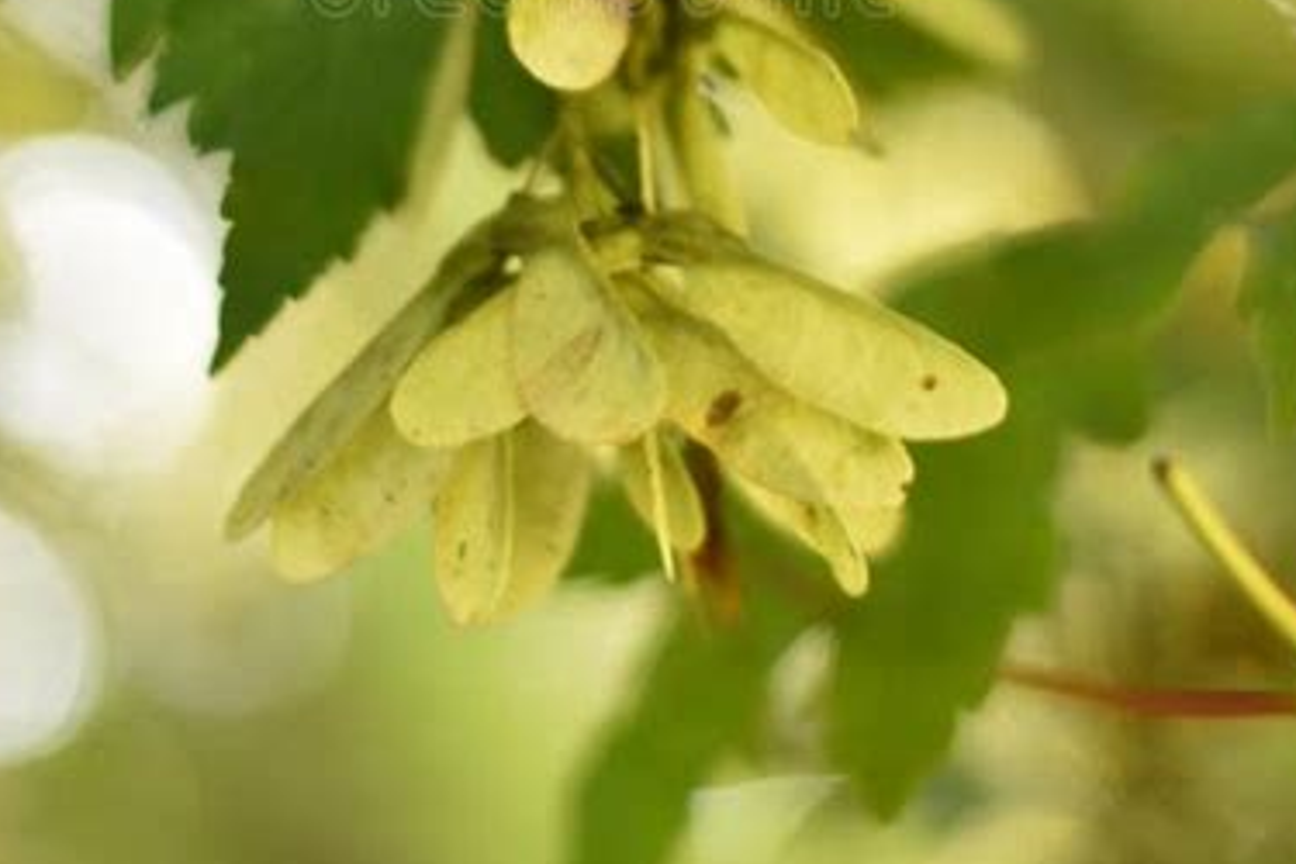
the seed pod at (844, 350) compared to the spot at pixel (945, 620), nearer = The seed pod at (844, 350)
the green leaf at (292, 5) depth value = 48.9 cm
the spot at pixel (264, 95) depth estimate = 47.7 cm
Distance (the green leaf at (292, 5), the seed pod at (844, 350)) = 9.6 cm
the spot at pixel (267, 77) depth value = 47.9 cm
